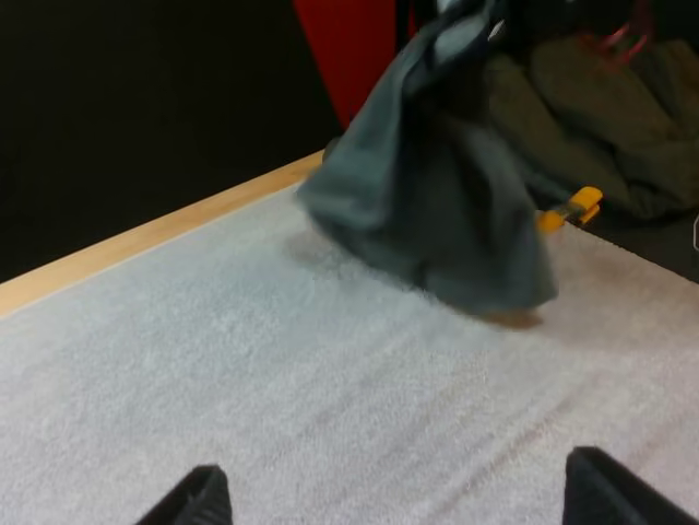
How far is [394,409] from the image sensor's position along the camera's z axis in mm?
535

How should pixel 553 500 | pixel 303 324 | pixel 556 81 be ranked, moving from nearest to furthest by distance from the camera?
pixel 553 500
pixel 303 324
pixel 556 81

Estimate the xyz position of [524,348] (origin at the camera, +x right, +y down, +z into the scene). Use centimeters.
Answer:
(14.3, 6.6, 59.1)

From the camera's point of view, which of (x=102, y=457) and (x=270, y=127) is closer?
(x=102, y=457)

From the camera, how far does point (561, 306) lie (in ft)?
2.09

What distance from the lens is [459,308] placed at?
63.0 centimetres

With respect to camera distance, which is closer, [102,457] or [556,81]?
[102,457]

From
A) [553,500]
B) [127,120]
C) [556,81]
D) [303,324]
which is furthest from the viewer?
[556,81]

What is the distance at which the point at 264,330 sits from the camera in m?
0.61

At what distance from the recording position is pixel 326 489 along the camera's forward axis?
47.9 cm

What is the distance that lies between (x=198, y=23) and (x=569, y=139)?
1.883 ft

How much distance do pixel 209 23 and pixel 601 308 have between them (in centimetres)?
58.5

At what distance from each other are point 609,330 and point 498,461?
0.19m

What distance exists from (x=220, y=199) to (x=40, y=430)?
36.3cm

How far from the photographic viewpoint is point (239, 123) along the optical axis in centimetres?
95.0

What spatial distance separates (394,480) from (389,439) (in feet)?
0.12

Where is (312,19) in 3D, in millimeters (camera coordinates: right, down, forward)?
(-71, -359, 945)

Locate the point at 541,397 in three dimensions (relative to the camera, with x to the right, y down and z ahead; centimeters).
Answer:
(14.5, 10.1, 54.7)

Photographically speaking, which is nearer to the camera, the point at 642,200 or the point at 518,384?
the point at 518,384

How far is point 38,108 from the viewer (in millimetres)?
760

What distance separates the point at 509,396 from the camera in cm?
54.5

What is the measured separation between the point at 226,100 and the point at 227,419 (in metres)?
0.53

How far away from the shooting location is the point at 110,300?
64.3 centimetres
